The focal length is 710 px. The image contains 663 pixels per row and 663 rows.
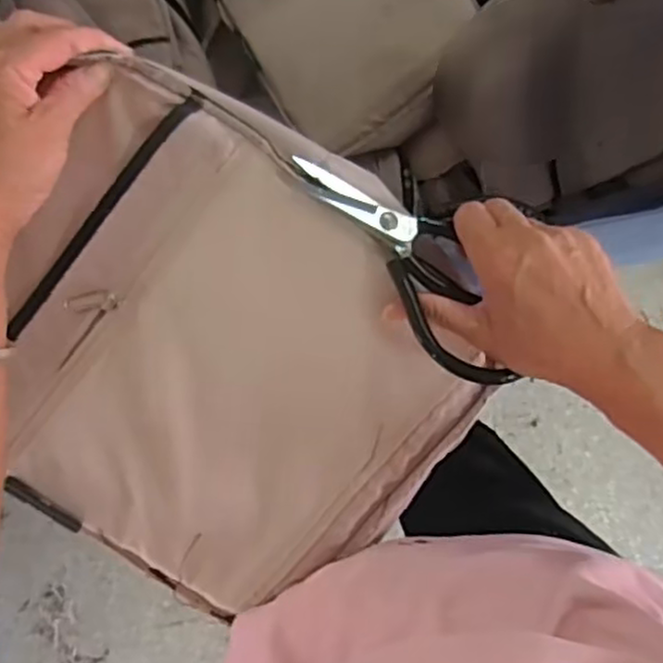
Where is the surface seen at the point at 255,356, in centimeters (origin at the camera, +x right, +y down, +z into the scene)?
(-5.1, 1.6, 46.2)

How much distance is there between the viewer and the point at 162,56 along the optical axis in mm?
900

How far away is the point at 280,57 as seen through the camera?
0.930 metres

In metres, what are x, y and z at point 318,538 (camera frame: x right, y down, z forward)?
(-0.010, 0.140, 0.490)

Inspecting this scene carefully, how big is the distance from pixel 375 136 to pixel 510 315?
62.1cm

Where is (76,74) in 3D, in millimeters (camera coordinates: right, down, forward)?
(-150, -151, 406)

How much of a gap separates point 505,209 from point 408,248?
6.0 centimetres

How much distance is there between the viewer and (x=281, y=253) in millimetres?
445

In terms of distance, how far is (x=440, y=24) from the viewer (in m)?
0.910

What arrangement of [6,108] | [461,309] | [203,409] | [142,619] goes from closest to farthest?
1. [6,108]
2. [461,309]
3. [203,409]
4. [142,619]

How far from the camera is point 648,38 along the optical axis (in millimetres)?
918

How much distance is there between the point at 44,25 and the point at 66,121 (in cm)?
6.1

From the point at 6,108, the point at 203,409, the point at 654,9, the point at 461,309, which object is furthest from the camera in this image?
the point at 654,9

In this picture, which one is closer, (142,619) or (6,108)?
(6,108)

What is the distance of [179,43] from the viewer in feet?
2.971

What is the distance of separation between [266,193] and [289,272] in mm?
51

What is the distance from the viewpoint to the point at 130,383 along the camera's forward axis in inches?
17.96

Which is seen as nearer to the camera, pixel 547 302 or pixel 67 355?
pixel 547 302

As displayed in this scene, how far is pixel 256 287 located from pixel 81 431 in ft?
0.483

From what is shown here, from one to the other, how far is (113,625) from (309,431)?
1000mm

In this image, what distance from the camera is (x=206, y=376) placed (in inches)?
18.19

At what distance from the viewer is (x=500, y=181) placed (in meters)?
0.909

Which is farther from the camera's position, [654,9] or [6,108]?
[654,9]
